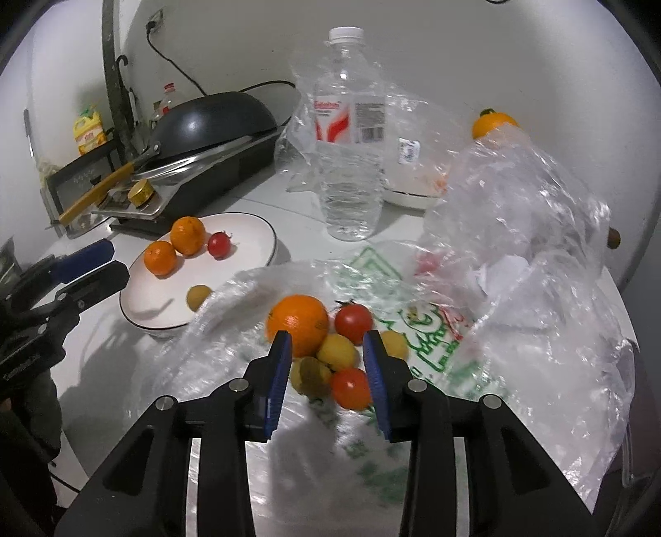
**Question:** The printed plastic bag at 430,331 is how far from the upturned black wok at 211,120, in centimeters? Round it.
**Answer:** About 47 cm

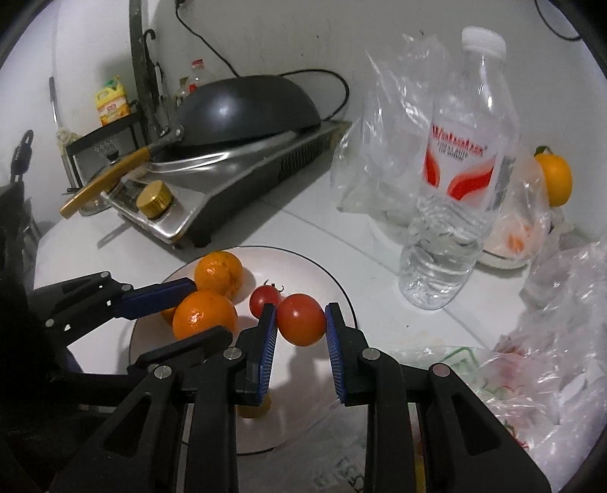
**Question:** The tomato at 301,319 is how far from pixel 390,371, in centimeters? Round it.
**Answer:** About 5 cm

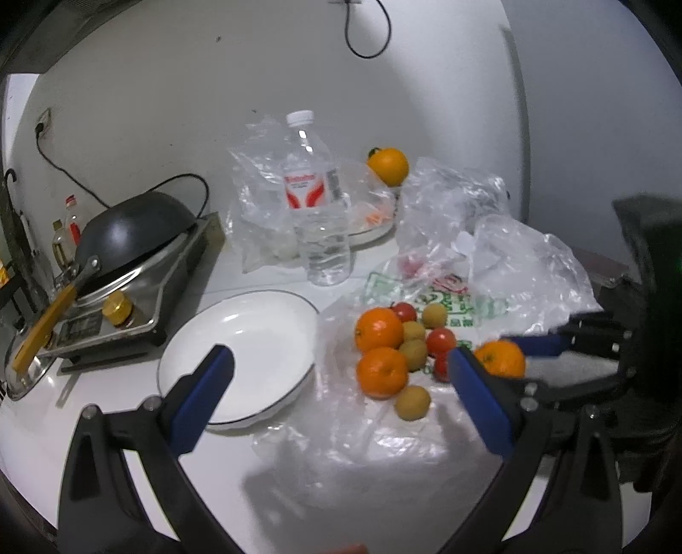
**Question:** The white plate at 239,349 is how far from the black wok at 127,230, in centimeters? Round it.
**Answer:** About 30 cm

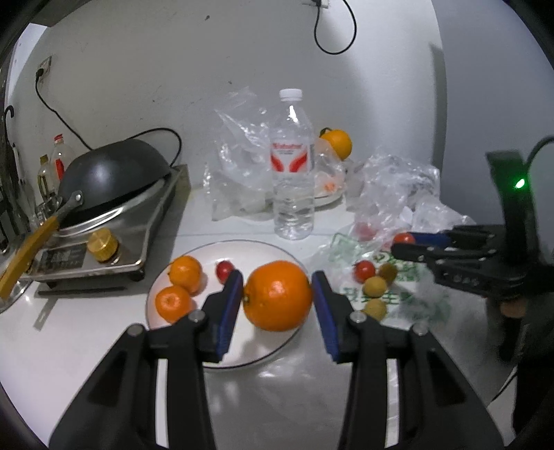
**Question:** The black wok at 111,180 is how far from the cooker at 139,235, in centimeters? Round it.
**Answer:** About 17 cm

